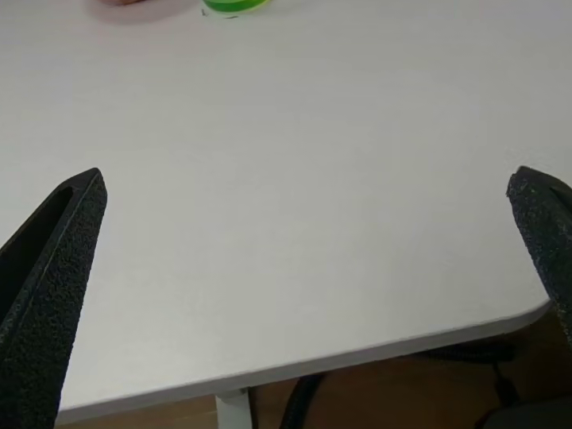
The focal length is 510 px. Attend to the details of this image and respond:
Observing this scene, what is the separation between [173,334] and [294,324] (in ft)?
0.220

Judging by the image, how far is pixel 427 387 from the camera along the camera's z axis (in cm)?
96.6

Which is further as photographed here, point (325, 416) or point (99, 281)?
point (325, 416)

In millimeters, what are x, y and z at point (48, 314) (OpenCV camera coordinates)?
(-42, 18, 89)

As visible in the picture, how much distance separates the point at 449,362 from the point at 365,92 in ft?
2.467

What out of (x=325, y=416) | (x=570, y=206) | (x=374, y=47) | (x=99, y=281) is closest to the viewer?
(x=570, y=206)

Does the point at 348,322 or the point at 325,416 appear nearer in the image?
the point at 348,322

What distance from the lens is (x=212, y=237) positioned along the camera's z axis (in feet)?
1.051

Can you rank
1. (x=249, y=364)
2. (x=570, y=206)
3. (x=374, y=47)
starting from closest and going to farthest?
(x=570, y=206), (x=249, y=364), (x=374, y=47)

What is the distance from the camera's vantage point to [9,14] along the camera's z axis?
1.825ft

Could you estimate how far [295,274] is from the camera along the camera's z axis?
29.5cm

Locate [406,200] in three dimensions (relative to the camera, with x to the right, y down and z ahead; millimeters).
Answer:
(74, -9, 317)

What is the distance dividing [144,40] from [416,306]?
1.173 ft

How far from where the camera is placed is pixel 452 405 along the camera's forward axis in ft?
3.087

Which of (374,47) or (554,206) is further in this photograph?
(374,47)

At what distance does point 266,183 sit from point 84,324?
0.142 m

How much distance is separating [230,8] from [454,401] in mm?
794

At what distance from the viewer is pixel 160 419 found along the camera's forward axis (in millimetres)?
1008

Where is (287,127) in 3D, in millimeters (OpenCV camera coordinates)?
(1, -64, 373)

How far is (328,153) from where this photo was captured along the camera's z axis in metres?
0.351

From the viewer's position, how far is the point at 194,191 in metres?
0.347

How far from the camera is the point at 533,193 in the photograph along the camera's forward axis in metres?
0.113

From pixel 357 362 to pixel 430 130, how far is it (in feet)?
0.553
